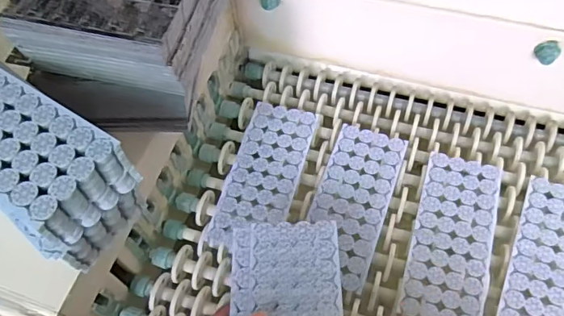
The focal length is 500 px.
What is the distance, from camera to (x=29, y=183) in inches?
13.99

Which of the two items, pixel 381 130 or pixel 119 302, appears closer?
pixel 119 302

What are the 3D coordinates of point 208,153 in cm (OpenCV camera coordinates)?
(-9.3, -0.6, 63.4)

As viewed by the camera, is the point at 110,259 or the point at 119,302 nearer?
the point at 110,259

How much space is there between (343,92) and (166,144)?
0.25 meters

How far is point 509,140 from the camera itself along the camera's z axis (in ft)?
2.02

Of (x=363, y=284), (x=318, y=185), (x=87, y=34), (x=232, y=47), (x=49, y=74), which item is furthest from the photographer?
(x=232, y=47)

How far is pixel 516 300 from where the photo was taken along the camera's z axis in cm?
49.8

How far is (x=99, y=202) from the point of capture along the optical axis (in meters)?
0.39

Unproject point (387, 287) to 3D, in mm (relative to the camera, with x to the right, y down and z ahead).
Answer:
(112, 138, 536)

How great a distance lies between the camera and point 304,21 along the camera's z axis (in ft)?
2.01

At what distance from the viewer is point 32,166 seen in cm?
36.2

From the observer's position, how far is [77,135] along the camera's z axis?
0.37 m

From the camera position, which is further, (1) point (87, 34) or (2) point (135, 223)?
(2) point (135, 223)

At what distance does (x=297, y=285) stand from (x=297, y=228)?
2.15 inches

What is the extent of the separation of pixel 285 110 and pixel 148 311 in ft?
0.94

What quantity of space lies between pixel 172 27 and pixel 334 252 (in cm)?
24.1

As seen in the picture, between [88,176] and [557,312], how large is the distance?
0.45 metres

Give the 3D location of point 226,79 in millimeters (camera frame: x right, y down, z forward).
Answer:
(-74, -105, 669)

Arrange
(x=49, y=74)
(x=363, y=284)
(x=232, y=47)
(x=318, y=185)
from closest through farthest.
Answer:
1. (x=49, y=74)
2. (x=363, y=284)
3. (x=318, y=185)
4. (x=232, y=47)

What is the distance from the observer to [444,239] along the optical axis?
0.54 meters

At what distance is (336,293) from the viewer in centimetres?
43.4

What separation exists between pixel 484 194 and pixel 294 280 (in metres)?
0.25
